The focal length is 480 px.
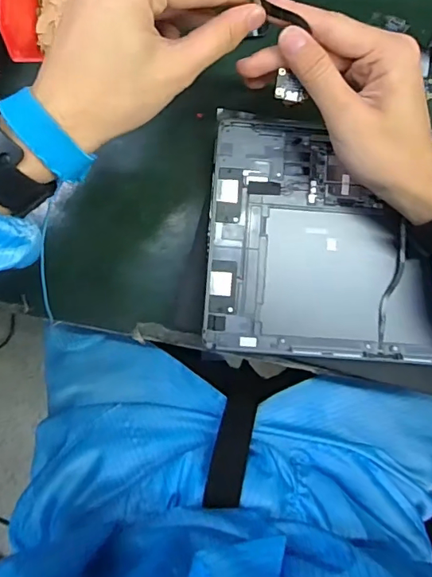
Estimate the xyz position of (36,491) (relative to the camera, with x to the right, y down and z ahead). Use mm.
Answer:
(-181, 199, 537)

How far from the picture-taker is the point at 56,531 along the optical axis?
0.52 meters

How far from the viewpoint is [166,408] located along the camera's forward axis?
1.742ft

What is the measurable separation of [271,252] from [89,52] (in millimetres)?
186

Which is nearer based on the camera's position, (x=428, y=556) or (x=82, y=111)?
(x=82, y=111)

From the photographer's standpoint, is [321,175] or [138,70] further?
[321,175]

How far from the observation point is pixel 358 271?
0.35m

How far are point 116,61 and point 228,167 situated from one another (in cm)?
13.3

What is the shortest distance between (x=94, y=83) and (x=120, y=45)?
0.02 m

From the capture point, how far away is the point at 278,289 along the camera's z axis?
0.35 meters

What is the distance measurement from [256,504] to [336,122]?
0.33 m

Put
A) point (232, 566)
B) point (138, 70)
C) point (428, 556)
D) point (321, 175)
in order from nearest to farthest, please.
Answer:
point (138, 70) < point (232, 566) < point (321, 175) < point (428, 556)

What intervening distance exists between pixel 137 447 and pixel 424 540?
289 mm

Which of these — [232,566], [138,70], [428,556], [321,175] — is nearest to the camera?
[138,70]

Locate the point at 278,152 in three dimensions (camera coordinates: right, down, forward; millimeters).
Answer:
(47, -102, 348)

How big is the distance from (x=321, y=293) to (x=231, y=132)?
0.442ft

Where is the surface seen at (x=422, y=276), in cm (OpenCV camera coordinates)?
(15.3, -1.1, 35.6)

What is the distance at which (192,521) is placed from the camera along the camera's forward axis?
0.40 metres

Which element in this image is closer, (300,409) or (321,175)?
(321,175)

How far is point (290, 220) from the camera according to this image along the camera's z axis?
35.0 centimetres

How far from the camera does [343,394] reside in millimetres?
523

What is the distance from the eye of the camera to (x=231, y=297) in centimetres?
34.9

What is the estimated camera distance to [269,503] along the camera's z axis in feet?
1.46
